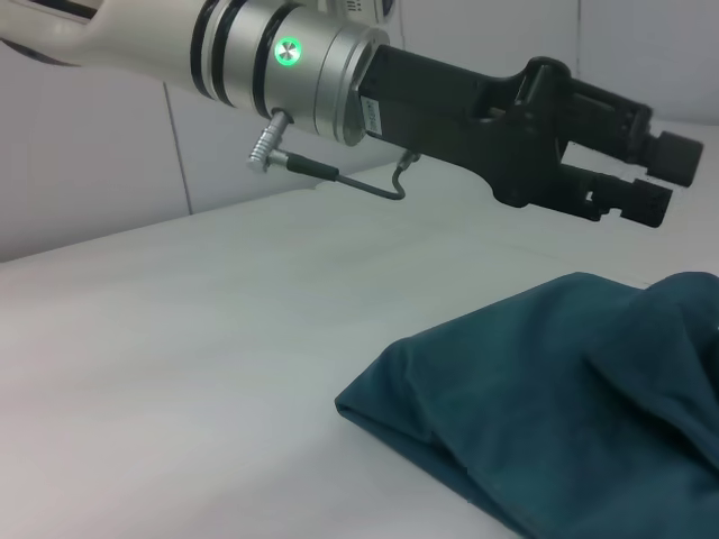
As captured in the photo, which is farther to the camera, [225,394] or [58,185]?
[58,185]

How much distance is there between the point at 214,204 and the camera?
3.198 feet

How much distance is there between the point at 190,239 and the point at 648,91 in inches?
32.64

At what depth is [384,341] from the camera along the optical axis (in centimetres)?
53.8

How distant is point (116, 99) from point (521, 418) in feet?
2.228

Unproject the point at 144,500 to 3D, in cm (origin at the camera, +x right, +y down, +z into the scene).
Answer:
(-12.6, 13.1, 39.3)

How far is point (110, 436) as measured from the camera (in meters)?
0.457

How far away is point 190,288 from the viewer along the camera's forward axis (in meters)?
0.689

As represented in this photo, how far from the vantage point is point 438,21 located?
1.100 m

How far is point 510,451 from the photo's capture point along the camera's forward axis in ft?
1.290

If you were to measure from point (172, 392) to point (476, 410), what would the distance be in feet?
0.735

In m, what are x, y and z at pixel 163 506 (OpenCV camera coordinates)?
(-0.113, 0.132, 0.386)

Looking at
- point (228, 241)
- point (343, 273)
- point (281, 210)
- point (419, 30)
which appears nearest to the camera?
point (343, 273)

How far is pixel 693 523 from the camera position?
1.073 ft

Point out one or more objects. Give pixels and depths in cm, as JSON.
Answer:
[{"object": "shirt", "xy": [561, 381], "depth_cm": 44.3}]

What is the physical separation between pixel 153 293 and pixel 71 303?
0.079m

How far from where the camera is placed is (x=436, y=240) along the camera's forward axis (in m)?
0.750

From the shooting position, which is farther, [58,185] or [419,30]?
[419,30]
